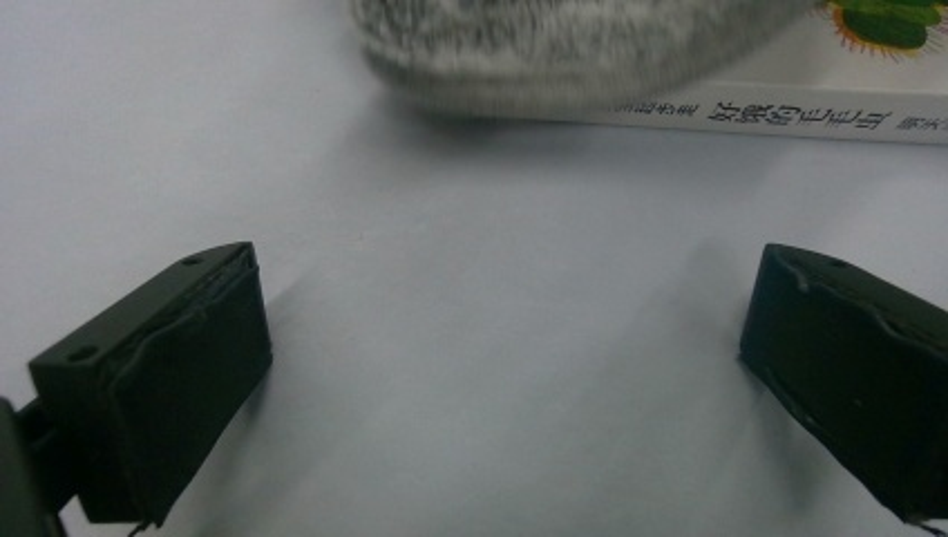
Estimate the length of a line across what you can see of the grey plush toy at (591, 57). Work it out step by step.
Actual size ≈ 7.5 cm
Endpoints: (367, 57), (736, 57)
Size in the image = 736 - 367 = 369 px
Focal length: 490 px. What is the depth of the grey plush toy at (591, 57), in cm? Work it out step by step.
Distance = focal length * actual size / size in the image = 490 * 7.5 / 369 = 10.0 cm
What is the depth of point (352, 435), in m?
0.090
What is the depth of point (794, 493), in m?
0.087
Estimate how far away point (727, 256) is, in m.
0.105
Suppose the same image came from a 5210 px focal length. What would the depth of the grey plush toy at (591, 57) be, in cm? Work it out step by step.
Distance = focal length * actual size / size in the image = 5210 * 7.5 / 369 = 105.9 cm
